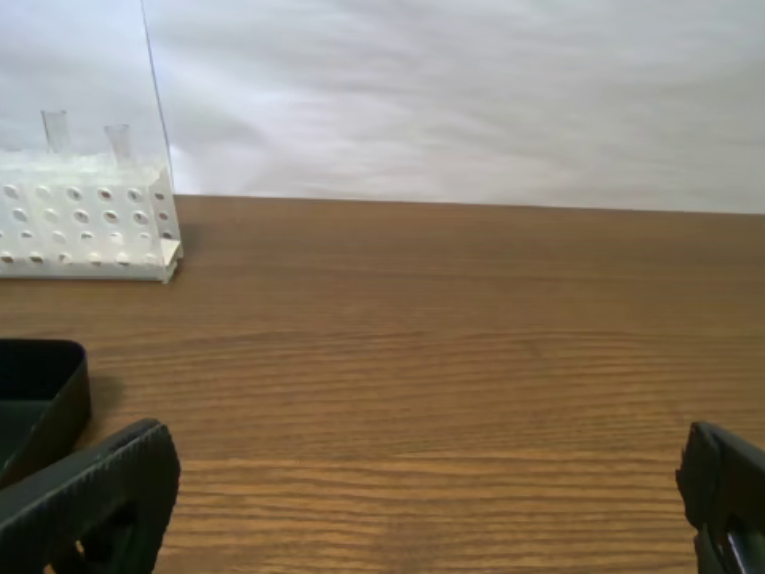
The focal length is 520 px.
teleop check: sideways distance from claw to the translucent white perforated plastic rack at pixel 31,214 in centimetres? left 33.0 cm
Quick one: fingertip distance to the tray at pixel 5,405 in centimetres? 33.6 cm
Teleop check — nudging the hand 20 cm forward, would it still be short of the translucent white perforated plastic rack at pixel 31,214? Reply YES or NO. YES
